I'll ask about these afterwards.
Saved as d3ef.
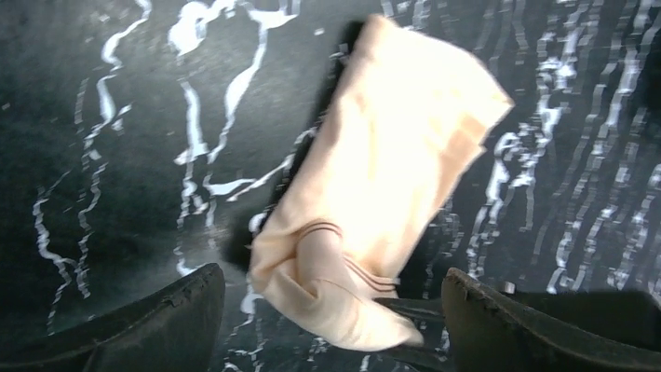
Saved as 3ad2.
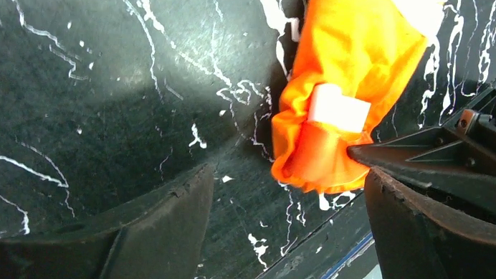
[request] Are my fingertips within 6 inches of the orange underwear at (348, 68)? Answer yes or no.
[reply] Yes
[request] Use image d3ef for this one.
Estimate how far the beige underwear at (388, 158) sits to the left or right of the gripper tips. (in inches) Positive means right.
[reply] 1.1
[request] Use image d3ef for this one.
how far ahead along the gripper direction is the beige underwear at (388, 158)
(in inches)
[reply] 3.0
